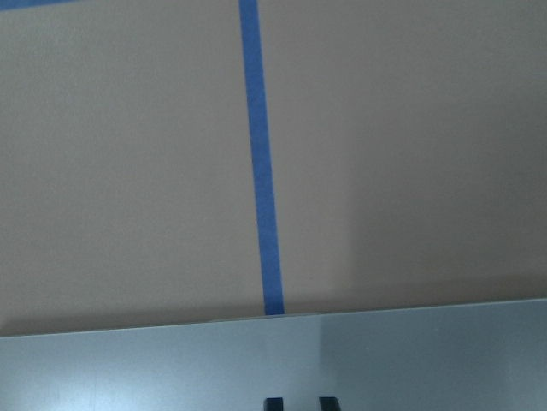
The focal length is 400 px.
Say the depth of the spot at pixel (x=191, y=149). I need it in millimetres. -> The depth of the spot at pixel (x=191, y=149) is 216 mm.
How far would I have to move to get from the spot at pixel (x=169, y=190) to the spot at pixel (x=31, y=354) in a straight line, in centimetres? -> Straight-line distance, the spot at pixel (x=169, y=190) to the spot at pixel (x=31, y=354): 11.5 cm.
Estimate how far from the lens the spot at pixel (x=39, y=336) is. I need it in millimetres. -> The camera sees the spot at pixel (x=39, y=336) at a depth of 215 mm.
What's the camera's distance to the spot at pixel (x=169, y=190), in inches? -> Along the camera's viewing axis, the spot at pixel (x=169, y=190) is 8.5 in out.
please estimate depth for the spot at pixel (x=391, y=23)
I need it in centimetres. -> The spot at pixel (x=391, y=23) appears at a camera distance of 21.0 cm.
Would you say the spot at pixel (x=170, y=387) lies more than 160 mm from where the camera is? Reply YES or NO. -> YES
